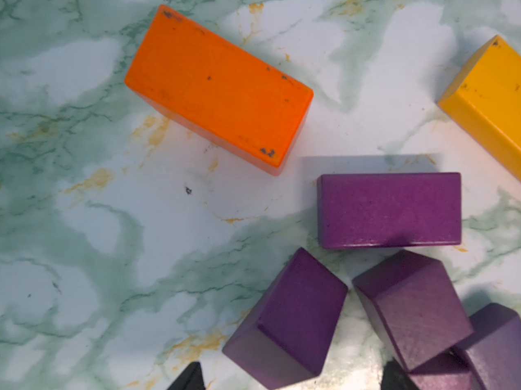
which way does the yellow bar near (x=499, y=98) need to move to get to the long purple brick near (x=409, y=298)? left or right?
left
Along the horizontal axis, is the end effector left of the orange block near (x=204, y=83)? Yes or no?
no
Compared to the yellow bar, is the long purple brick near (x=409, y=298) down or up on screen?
down
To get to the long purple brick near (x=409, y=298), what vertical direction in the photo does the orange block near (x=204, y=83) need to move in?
down
